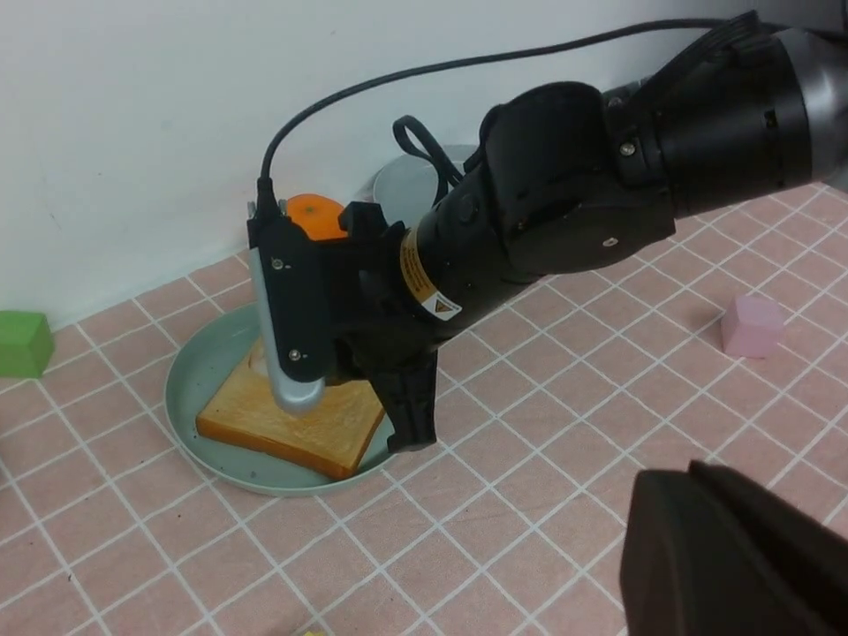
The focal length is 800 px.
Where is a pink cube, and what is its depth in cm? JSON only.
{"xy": [751, 321], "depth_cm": 61.8}
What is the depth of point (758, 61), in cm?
27.6
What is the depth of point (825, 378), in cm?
62.5
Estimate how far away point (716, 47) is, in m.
0.280
